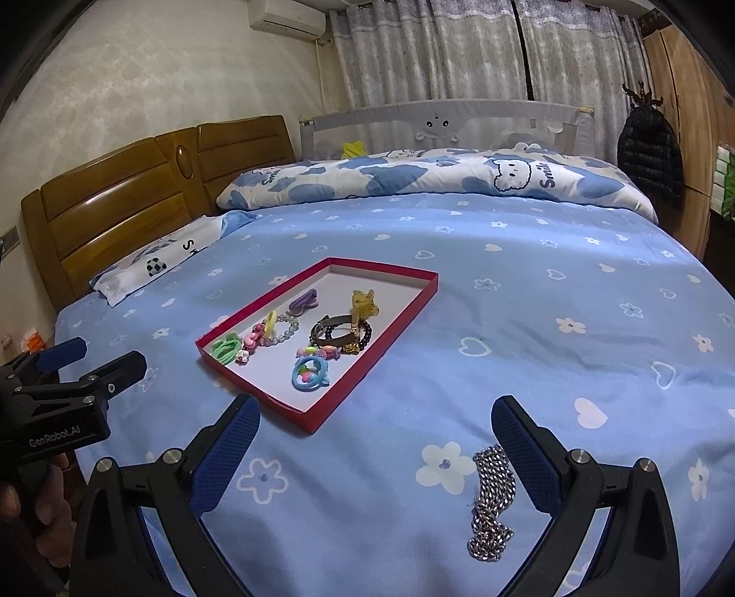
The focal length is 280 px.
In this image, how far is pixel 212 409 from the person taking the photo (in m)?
0.250

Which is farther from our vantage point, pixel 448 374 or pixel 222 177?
pixel 222 177

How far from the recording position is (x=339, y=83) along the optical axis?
6.139ft

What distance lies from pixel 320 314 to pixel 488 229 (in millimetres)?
448

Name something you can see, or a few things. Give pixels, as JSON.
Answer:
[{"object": "silver chain necklace", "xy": [494, 492]}]

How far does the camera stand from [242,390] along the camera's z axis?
273 mm

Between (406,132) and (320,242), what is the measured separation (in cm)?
124.3

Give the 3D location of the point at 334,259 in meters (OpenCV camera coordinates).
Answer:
(-0.070, -0.100, 0.500)

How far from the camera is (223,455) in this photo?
0.075m

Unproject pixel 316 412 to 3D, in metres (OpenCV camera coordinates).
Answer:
(-0.046, 0.079, 0.220)

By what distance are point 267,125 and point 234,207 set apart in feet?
2.440

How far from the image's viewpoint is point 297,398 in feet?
0.856

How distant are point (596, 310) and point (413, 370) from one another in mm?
285

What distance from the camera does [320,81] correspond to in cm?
186.2

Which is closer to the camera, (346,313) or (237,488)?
(237,488)

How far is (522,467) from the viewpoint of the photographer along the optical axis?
3.03 inches

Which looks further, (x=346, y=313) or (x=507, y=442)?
(x=346, y=313)

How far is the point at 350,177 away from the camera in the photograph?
1.062 meters
